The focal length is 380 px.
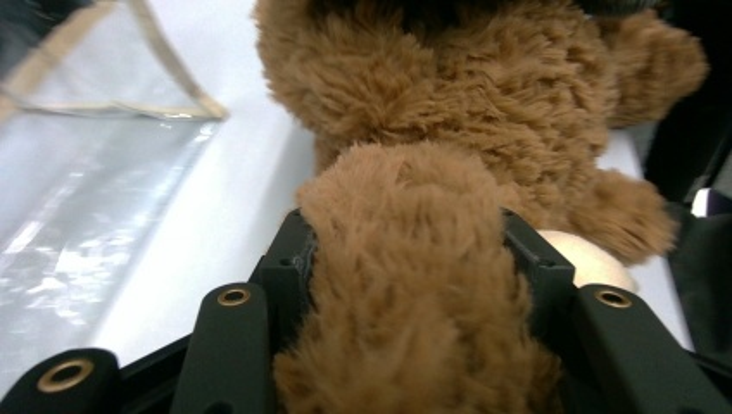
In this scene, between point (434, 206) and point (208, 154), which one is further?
point (208, 154)

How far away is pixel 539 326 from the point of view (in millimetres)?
76

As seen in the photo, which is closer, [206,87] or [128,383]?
[128,383]

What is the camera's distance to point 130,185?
266mm

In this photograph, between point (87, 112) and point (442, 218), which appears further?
point (87, 112)

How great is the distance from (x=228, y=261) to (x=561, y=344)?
191mm

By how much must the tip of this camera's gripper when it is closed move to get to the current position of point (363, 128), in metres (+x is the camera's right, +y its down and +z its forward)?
(-0.011, -0.039, 0.036)

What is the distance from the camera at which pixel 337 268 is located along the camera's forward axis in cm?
8.1

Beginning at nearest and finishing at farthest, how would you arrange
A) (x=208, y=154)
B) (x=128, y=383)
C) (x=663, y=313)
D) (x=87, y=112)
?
(x=128, y=383)
(x=663, y=313)
(x=208, y=154)
(x=87, y=112)

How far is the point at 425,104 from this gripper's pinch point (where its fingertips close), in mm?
58

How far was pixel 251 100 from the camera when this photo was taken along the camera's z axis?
0.985 feet

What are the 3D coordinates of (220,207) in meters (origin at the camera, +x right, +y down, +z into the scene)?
(-0.096, 0.000, 0.246)

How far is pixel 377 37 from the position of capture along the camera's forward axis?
0.479 feet

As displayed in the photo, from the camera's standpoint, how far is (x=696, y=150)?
0.379 metres

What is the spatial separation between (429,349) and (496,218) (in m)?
0.038

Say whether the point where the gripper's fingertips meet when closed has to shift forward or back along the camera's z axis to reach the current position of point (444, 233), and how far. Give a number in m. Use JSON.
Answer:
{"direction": "back", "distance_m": 0.030}

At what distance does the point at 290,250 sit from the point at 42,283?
242 mm

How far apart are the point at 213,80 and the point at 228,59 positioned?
2.8 cm

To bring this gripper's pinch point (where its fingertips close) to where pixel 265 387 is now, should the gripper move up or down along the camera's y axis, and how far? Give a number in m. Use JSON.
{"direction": "down", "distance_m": 0.017}

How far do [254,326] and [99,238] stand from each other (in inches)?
9.42

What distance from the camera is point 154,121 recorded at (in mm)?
301

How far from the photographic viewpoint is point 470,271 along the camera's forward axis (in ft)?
0.258

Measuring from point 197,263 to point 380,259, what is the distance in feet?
0.591

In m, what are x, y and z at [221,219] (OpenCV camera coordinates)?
(-0.093, 0.008, 0.240)

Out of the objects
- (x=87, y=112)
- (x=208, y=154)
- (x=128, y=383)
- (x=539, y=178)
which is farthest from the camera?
(x=87, y=112)

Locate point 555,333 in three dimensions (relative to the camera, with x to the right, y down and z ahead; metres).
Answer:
(0.039, 0.026, 0.077)

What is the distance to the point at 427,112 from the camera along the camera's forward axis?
144 mm
